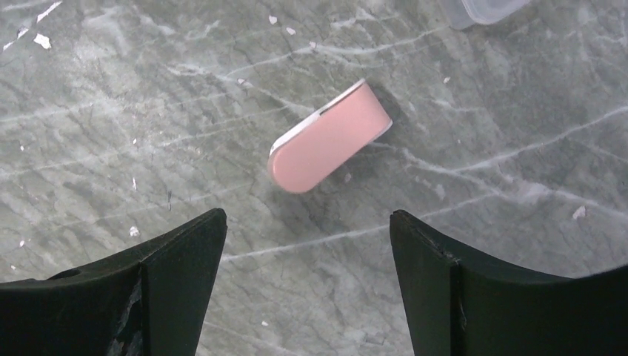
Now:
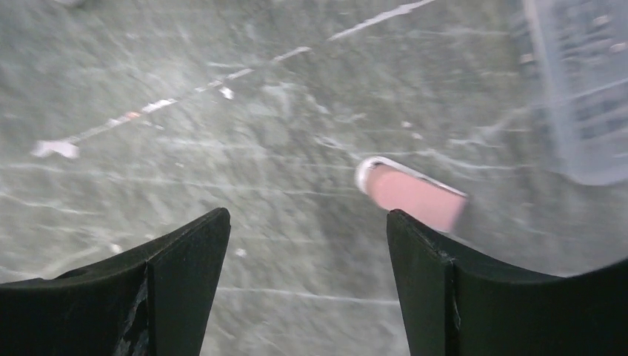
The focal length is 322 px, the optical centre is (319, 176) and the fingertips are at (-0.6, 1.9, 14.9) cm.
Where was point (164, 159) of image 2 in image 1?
[1, 147]
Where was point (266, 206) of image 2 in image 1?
[142, 169]
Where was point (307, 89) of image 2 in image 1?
[139, 8]
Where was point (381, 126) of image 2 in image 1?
[243, 31]
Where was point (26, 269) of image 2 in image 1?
out of view
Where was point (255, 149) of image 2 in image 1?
[103, 103]
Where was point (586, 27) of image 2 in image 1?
out of view
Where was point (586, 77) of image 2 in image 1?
out of view
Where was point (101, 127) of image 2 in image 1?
out of view
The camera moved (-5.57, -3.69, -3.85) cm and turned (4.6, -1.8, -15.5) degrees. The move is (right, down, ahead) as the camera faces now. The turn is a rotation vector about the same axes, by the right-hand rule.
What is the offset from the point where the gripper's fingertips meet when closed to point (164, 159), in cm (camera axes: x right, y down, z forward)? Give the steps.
Match in image 1: (1, 147)
Lens distortion: small
With the camera's turn undone = (1, 147) rotated by (-4.6, 1.8, 15.5) degrees = (39, 94)
Disparity in x = 39 − 164 = -125 px
Pixels from centre = 39 − 319 = -280 px
Depth = (focal length × move right − pixels from centre × move ahead) ÷ disparity = (322 × (-5.57) − (-280) × (-3.85)) ÷ (-125) = (-1793.54 − 1078) ÷ (-125) = -2871.54 ÷ (-125) = 23.0 cm
Right of the camera = (x − centre x) × depth ÷ focal length = (164 − 319) × 23.0 ÷ 322 = -11.1 cm
Down from the camera = (y − centre y) × depth ÷ focal length = (159 − 176) × 23.0 ÷ 322 = -1.2 cm
Offset = (right, down, depth) − fingertips = (-11.1, -1.2, 23.0) − (-0.6, 1.9, 14.9) = (-10.5, -3.1, 8.1) cm
Between the fingers? no
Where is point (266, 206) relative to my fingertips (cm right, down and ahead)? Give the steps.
Match in image 1: (142, 169)
Lens distortion: small
With the camera's turn undone = (142, 169) rotated by (-4.6, 1.8, 15.5) degrees = (160, 150)
Disparity in x = 160 − 266 = -106 px
Pixels from centre = 160 − 319 = -159 px
Depth = (focal length × move right − pixels from centre × move ahead) ÷ disparity = (322 × (-5.57) − (-159) × (-3.85)) ÷ (-106) = (-1793.54 − 612.15) ÷ (-106) = -2405.69 ÷ (-106) = 22.7 cm
Right of the camera = (x − centre x) × depth ÷ focal length = (266 − 319) × 22.7 ÷ 322 = -3.7 cm
Down from the camera = (y − centre y) × depth ÷ focal length = (206 − 176) × 22.7 ÷ 322 = 2.1 cm
Offset = (right, down, depth) − fingertips = (-3.7, 2.1, 22.7) − (-0.6, 1.9, 14.9) = (-3.1, 0.2, 7.8) cm
Between the fingers? no
